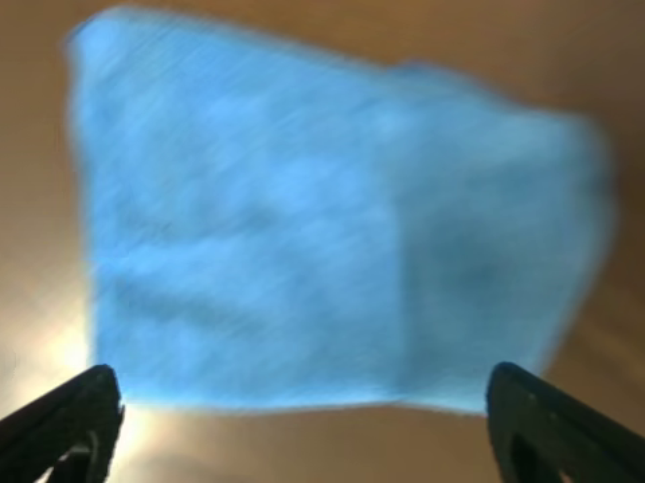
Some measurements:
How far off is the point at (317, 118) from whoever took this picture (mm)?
Roughly 272 millimetres from the viewpoint.
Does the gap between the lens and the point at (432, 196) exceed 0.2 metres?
Yes
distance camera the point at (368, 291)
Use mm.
About 266 millimetres from the camera.
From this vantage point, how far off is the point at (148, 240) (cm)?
That's 26.2 centimetres.
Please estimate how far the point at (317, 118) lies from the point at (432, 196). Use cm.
I'd say 8.5 centimetres.
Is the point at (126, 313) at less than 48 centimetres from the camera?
Yes
